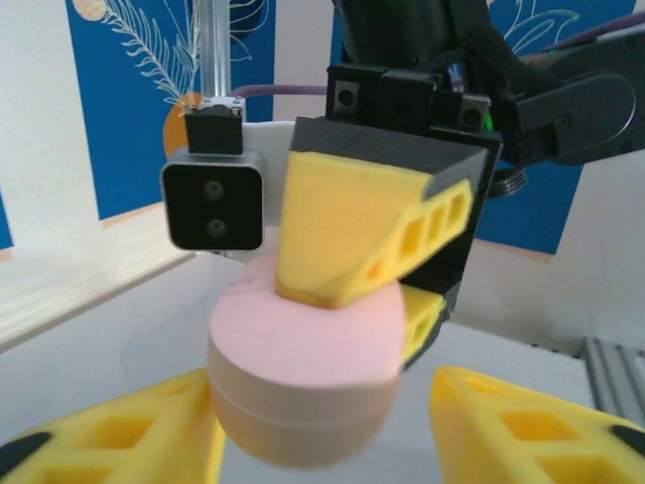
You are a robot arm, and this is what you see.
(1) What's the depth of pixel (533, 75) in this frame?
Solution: 18.6 cm
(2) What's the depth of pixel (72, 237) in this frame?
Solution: 58.8 cm
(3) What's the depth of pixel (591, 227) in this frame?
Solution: 59.0 cm
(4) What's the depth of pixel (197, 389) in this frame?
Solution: 7.7 cm
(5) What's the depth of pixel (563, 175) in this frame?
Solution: 58.4 cm
